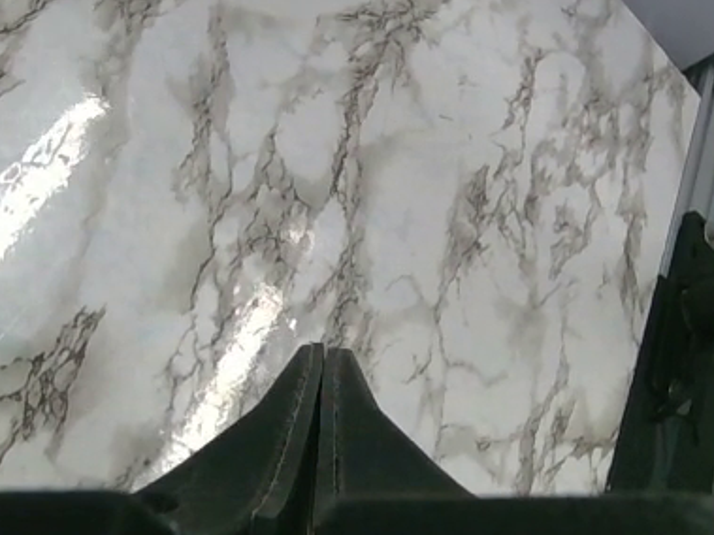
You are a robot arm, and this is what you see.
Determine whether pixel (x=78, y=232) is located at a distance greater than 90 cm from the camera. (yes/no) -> no
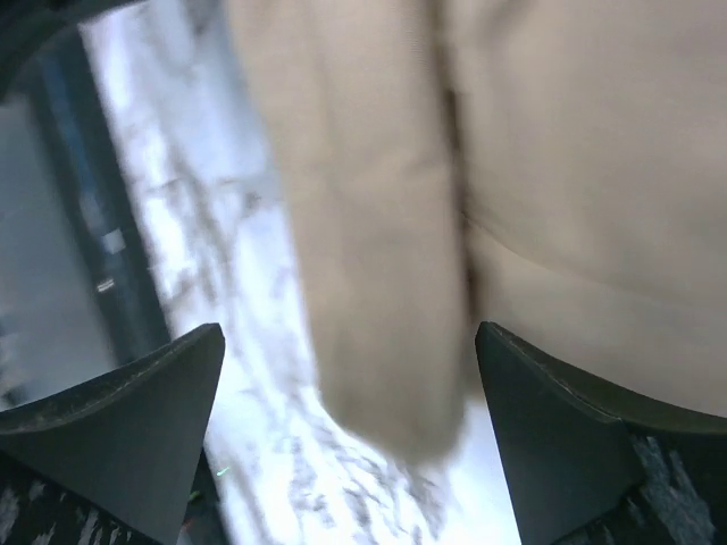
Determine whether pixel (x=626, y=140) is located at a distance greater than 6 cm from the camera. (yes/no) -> yes
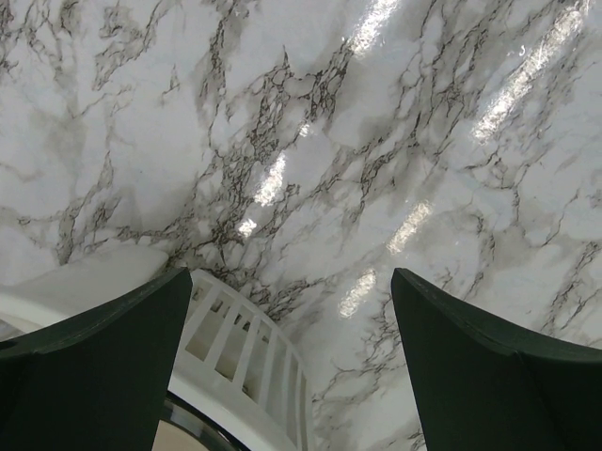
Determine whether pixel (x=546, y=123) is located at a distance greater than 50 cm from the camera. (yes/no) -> no
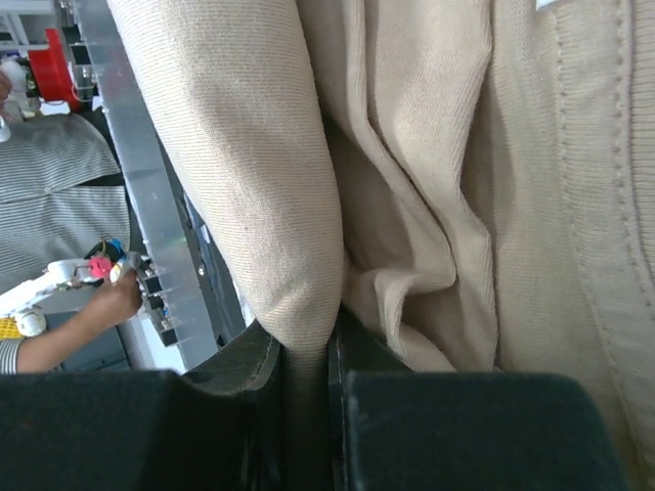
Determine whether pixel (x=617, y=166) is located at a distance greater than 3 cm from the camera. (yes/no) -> yes
